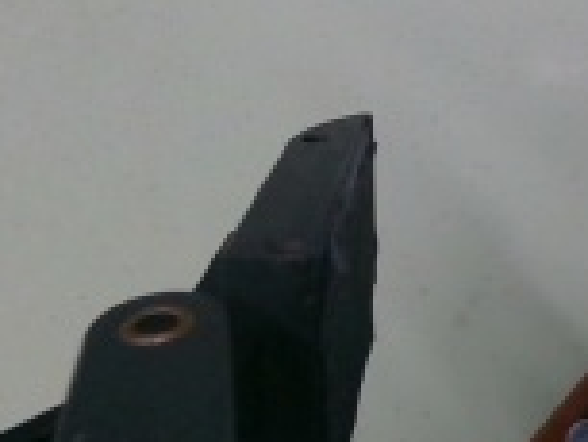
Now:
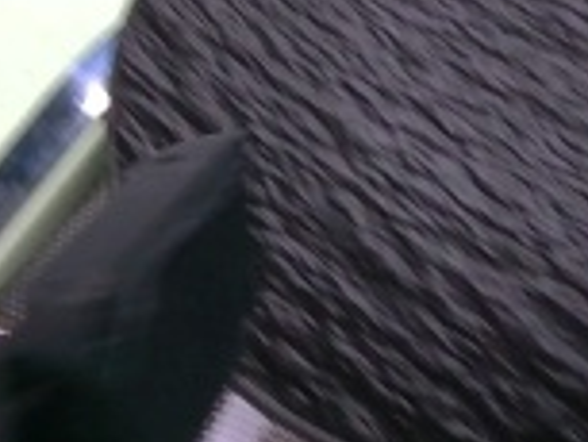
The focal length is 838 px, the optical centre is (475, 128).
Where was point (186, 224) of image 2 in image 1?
on the gripper
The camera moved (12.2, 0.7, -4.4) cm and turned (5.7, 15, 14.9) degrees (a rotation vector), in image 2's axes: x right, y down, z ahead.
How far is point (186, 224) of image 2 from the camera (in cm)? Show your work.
Same point in image 1: it moves with the camera, so can't triangulate
Depth: about 7.5 cm
